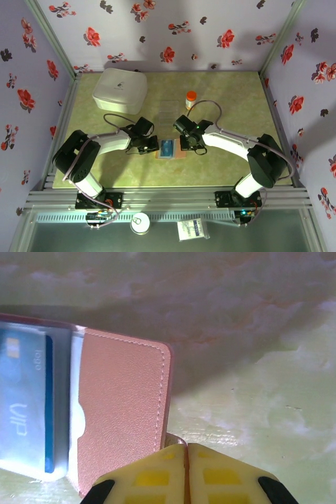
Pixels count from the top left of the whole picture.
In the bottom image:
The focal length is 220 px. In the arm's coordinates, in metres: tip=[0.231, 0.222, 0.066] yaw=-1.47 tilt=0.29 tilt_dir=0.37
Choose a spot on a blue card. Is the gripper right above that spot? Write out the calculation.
Blue card: at (22, 403)
Where the gripper would land: (192, 411)
Gap right in the image: about -0.098 m
Gap up in the image: about 0.014 m
Image right, in the arm's axes = (cos(yaw), sin(yaw)) = (cos(-1.47), sin(-1.47)) = (0.101, -0.995)
Image up, in the arm's axes = (-sin(yaw), cos(yaw)) = (0.995, 0.101)
Move = gap right * image right + gap up * image up = -0.098 * (0.101, -0.995) + 0.014 * (0.995, 0.101) = (0.004, 0.099) m
Target = tip + move = (0.231, 0.222) + (0.004, 0.099) = (0.235, 0.321) m
Length of the move = sqrt(0.004^2 + 0.099^2) = 0.099 m
Lined up (within 0.02 m)? 0.099 >= 0.02, so no
